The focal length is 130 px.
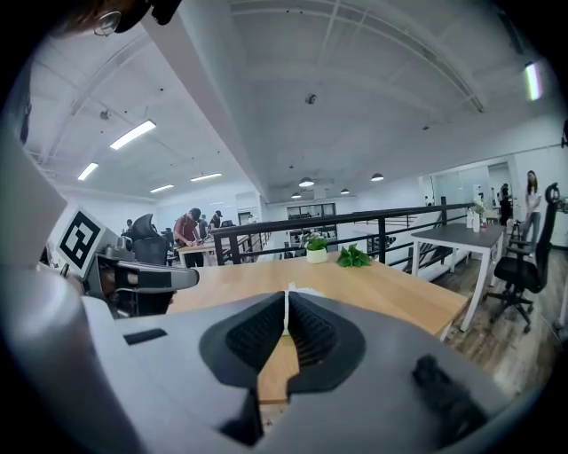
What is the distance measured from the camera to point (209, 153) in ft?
12.843

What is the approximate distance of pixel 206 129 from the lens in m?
2.762

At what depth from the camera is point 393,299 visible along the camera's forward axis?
1.072 ft

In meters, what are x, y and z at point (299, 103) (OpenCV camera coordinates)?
(0.294, -2.677, 2.307)

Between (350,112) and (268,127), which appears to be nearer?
(350,112)

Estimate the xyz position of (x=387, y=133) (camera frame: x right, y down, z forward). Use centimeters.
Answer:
(308.1, -282.5, 301.1)

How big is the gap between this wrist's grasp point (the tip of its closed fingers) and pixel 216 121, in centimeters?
173.7

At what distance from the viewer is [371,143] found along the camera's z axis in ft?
11.853

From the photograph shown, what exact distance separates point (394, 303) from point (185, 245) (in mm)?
2774

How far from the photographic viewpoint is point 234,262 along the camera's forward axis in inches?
43.16

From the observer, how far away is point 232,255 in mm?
1094

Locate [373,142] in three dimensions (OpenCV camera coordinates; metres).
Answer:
(2.890, -2.786, 3.562)

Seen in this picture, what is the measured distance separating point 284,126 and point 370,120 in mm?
2314

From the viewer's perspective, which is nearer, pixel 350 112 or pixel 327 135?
pixel 350 112

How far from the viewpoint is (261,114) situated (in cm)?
256.9

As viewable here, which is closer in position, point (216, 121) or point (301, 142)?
point (216, 121)

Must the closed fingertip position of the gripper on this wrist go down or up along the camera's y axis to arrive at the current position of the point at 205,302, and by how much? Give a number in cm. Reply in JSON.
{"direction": "down", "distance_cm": 24.9}

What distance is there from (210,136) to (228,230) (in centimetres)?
369.7

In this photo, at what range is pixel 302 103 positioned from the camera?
90.64 inches

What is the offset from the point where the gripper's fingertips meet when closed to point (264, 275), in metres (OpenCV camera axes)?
(-0.105, 0.208, 0.576)

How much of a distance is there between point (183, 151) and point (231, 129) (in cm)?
353.6

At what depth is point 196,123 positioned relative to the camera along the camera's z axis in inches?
96.72

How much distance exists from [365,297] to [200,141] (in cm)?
481.5

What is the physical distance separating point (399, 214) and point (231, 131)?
214.1 centimetres

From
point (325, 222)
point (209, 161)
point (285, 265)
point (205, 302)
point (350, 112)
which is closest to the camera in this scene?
point (205, 302)

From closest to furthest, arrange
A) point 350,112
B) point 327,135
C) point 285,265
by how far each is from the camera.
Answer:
point 285,265, point 350,112, point 327,135

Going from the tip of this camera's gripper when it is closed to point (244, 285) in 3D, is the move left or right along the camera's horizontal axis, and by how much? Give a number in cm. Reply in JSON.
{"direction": "left", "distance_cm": 18.7}
